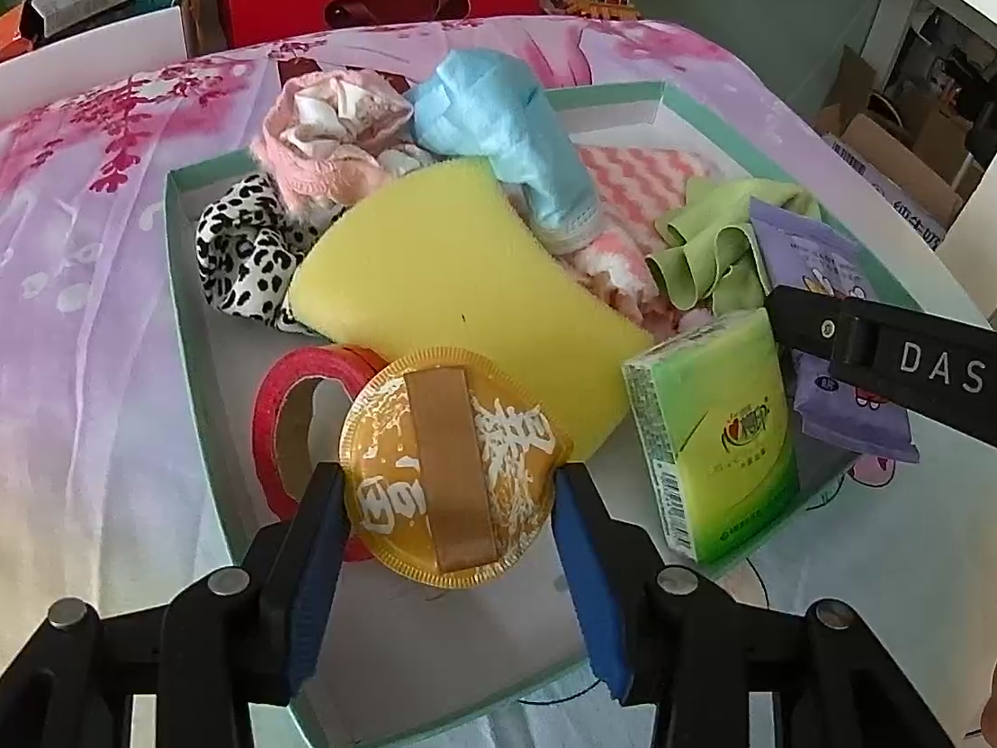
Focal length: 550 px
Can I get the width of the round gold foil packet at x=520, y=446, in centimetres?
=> 5.0 centimetres.
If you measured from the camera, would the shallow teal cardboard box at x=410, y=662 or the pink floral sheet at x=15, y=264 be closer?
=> The shallow teal cardboard box.
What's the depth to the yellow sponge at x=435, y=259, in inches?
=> 6.1 inches.
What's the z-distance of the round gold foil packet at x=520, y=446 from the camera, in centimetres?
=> 12.0 centimetres.
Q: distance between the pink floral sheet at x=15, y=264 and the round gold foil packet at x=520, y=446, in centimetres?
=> 26.3 centimetres.
